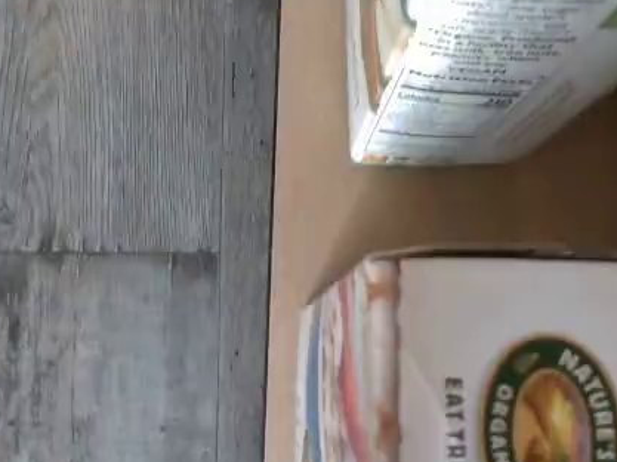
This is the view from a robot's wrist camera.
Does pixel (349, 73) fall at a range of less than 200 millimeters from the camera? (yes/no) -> No.
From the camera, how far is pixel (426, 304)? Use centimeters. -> That's 13.4 centimeters.
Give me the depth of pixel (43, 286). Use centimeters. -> About 41.6 centimeters from the camera.
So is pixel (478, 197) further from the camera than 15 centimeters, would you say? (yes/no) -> Yes.
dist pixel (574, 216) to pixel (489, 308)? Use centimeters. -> roughly 22.2 centimeters
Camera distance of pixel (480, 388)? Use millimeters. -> 132 millimeters, roughly.
